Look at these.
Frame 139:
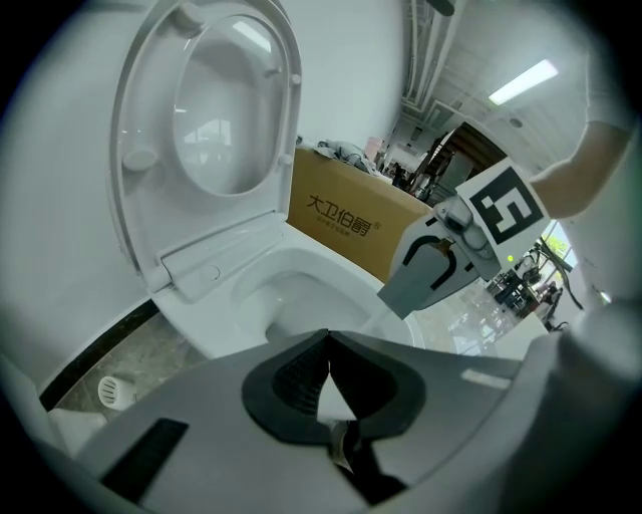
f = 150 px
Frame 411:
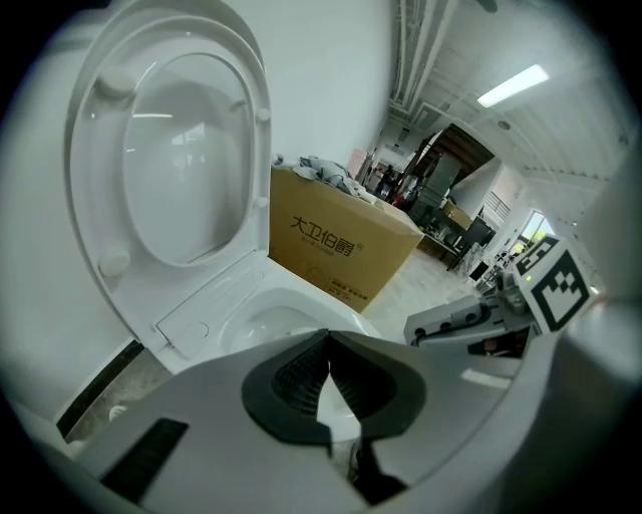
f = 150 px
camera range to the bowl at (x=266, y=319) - 45 cm
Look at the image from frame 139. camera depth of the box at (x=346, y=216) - 73 cm
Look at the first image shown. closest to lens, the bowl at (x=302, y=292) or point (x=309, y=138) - The bowl at (x=302, y=292)
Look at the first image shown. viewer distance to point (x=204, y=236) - 23 cm
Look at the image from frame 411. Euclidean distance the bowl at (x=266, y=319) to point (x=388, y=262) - 59 cm
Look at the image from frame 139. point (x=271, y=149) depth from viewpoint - 30 cm
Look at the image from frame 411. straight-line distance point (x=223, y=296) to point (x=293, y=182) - 59 cm
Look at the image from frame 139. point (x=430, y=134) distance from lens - 308 cm
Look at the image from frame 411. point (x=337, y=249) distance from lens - 76 cm
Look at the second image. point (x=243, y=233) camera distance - 34 cm
